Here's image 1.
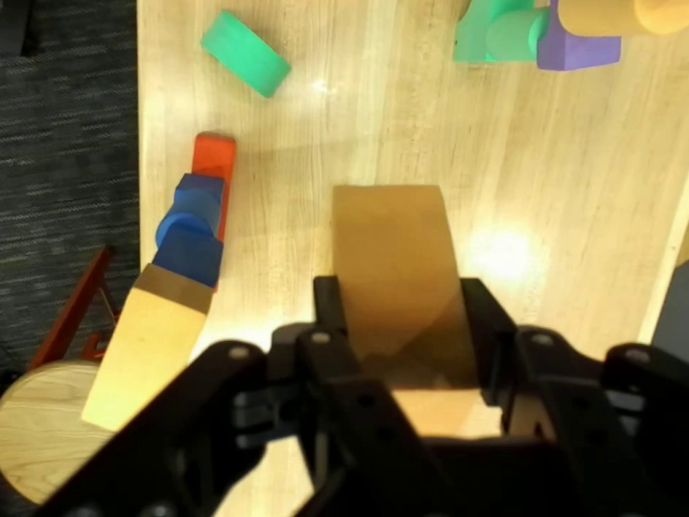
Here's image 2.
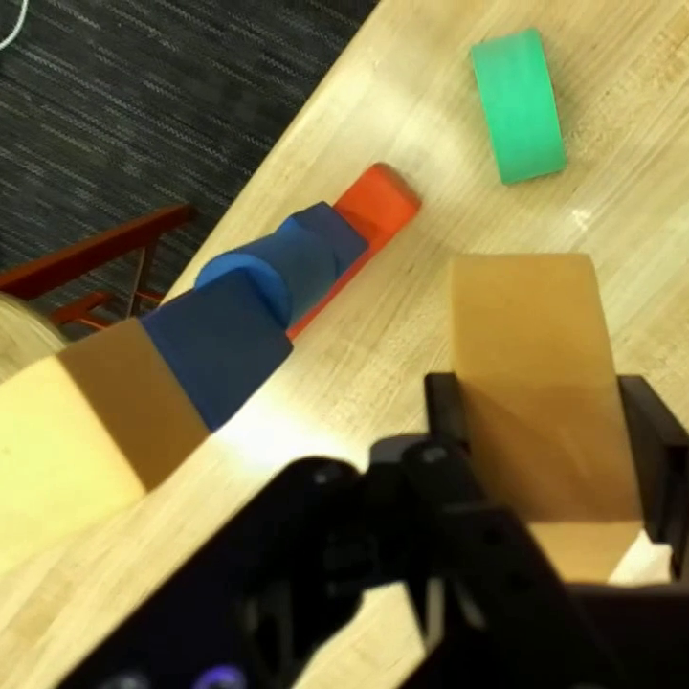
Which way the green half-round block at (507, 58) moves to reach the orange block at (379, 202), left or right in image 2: left.
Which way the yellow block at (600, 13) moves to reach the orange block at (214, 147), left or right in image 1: left.
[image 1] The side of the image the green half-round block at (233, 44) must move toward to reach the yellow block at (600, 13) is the right.
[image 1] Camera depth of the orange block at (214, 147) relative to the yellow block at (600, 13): farther.
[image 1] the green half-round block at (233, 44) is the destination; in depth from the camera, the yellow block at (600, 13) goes farther
